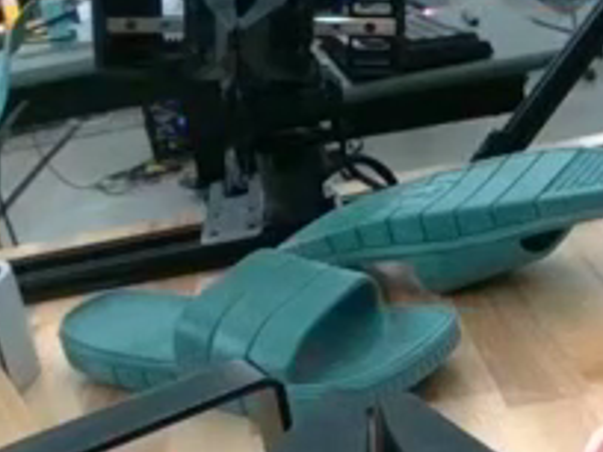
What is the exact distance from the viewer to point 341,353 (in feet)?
1.583

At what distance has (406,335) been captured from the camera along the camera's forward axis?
50.0 cm

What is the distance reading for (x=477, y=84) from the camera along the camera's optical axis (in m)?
0.993

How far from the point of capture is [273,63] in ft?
2.079

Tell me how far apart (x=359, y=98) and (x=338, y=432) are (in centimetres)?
89.8

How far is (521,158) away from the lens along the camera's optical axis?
2.044ft

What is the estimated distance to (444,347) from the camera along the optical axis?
0.498 meters

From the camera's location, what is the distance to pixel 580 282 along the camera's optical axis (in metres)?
0.594

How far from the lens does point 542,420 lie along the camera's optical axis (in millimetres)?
473

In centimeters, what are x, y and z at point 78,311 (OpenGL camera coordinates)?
(-14.0, -5.4, -59.5)

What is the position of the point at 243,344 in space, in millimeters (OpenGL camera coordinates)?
(-29, -58, -471)

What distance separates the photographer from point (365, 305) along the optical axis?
502mm

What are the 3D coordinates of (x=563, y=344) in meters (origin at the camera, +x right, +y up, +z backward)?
(0.145, -0.066, -0.534)
